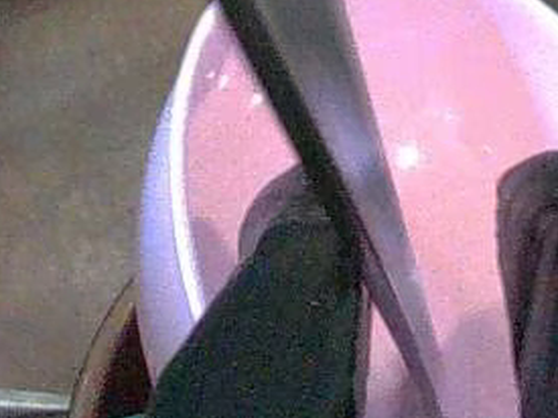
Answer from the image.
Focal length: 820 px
pixel (500, 102) depth from viewpoint (meters) = 0.202
pixel (191, 110) distance from lens (meters) = 0.146
range to pixel (102, 141) (meters) = 0.269
closer to camera (pixel (218, 321) vs pixel (475, 27)) = pixel (218, 321)
3D dist pixel (301, 404) to pixel (475, 27) (meters) = 0.158
